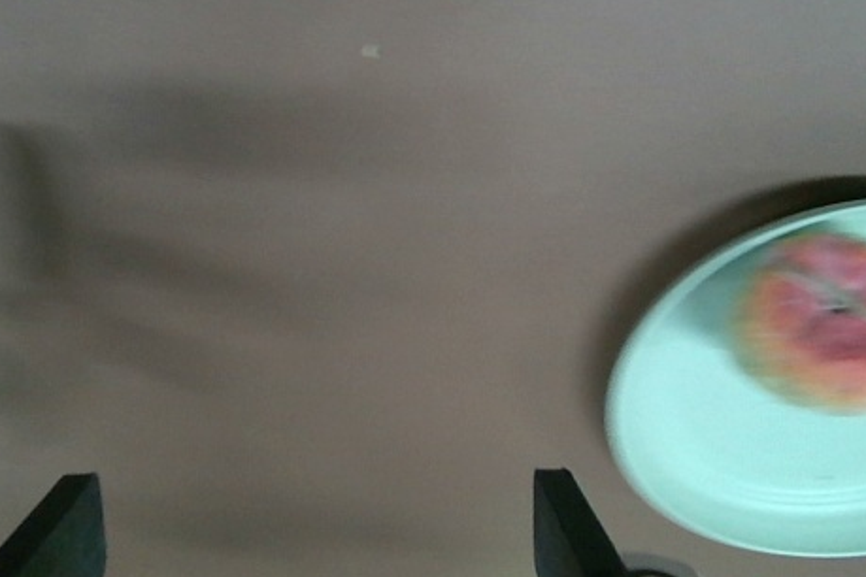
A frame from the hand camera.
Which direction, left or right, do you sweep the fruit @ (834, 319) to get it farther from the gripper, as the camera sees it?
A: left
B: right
B: right
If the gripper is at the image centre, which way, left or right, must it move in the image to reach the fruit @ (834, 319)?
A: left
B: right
B: right
